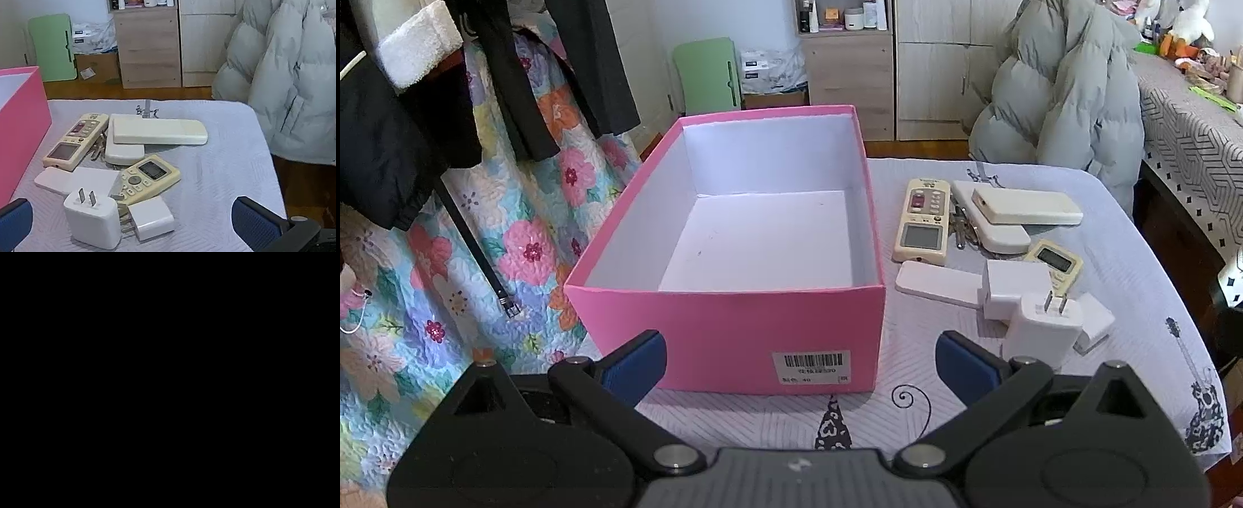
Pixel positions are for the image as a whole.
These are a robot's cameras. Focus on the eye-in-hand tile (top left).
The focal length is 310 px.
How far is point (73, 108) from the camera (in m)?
0.59
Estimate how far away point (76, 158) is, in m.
0.44
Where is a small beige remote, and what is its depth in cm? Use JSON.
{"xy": [150, 179], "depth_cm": 38.1}
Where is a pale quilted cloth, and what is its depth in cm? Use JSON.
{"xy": [198, 238], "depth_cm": 31.3}
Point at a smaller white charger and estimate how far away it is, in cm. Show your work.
Location: (152, 217)
Edges: (133, 225), (170, 212)
Size in the image = √((170 - 133)² + (225 - 212)²) = 39 px
Actual size ≈ 4.2 cm
Distance = focal length × actual size / size in the image = 310 × 4.2 / 39 = 33.4 cm
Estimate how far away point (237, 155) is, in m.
0.42
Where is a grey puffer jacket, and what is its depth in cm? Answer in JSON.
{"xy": [285, 75], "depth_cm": 81.7}
